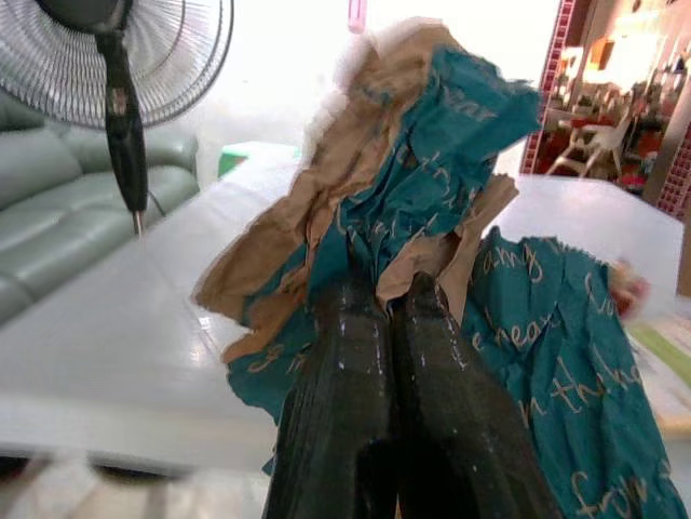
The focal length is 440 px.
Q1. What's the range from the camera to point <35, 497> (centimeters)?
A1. 95.1 centimeters.

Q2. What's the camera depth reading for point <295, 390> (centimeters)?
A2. 6.6 centimeters.

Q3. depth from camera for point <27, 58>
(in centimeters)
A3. 66.0 centimeters.

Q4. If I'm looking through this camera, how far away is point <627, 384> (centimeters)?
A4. 9.5 centimeters.

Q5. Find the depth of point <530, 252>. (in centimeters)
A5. 12.0 centimeters.

